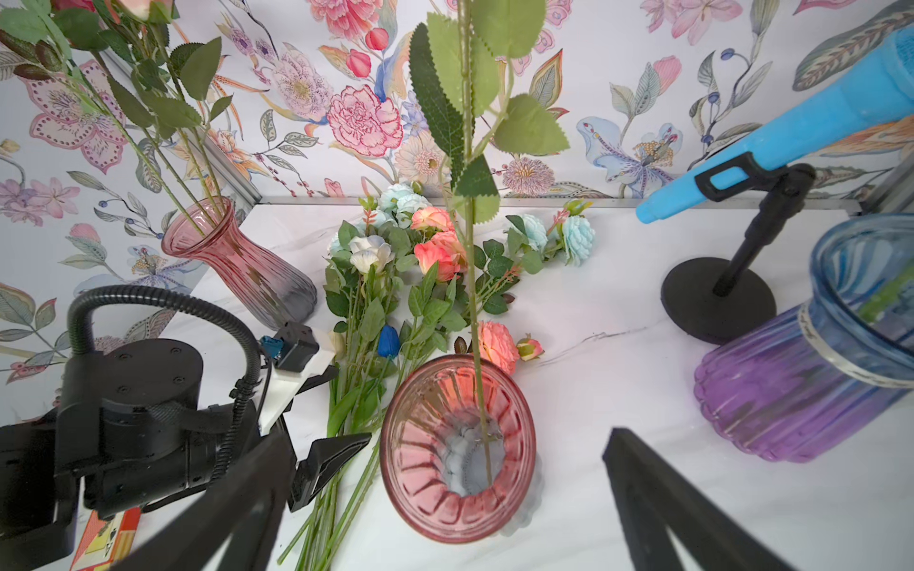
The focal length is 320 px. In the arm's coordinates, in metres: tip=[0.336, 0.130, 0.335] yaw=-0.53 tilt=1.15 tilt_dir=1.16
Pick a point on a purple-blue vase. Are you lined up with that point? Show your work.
Purple-blue vase: pixel (815, 377)
Spot straight below the gripper: (499, 498)
Offset right in the picture: about 0.229 m
Offset up in the picture: about 0.073 m
Picture right, in the arm's axes = (cos(yaw), sin(yaw)) = (cos(-0.53), sin(-0.53)) = (0.863, -0.506)
Picture up, in the arm's axes = (-sin(yaw), cos(yaw)) = (0.506, 0.863)
Move = offset right * picture right + offset up * picture up = 0.229 * (0.863, -0.506) + 0.073 * (0.506, 0.863) = (0.235, -0.053) m
New position = tip + move = (0.336, 0.130) + (0.235, -0.053) = (0.571, 0.077) m
Length of the move = sqrt(0.235^2 + (-0.053)^2) = 0.241 m
Lined up (within 0.02 m)? 0.241 >= 0.02, so no
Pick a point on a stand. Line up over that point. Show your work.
Stand: pixel (719, 301)
Spot straight below the gripper: (499, 498)
Offset right in the picture: about 0.261 m
Offset up in the picture: about 0.199 m
Picture right, in the arm's axes = (cos(yaw), sin(yaw)) = (cos(-0.53), sin(-0.53)) = (0.863, -0.506)
Picture up, in the arm's axes = (-sin(yaw), cos(yaw)) = (0.506, 0.863)
Move = offset right * picture right + offset up * picture up = 0.261 * (0.863, -0.506) + 0.199 * (0.506, 0.863) = (0.326, 0.040) m
New position = tip + move = (0.336, 0.130) + (0.326, 0.040) = (0.662, 0.170) m
Length of the move = sqrt(0.326^2 + 0.040^2) = 0.328 m
Lined up to begin with (within 0.02 m)? 0.328 >= 0.02, so no
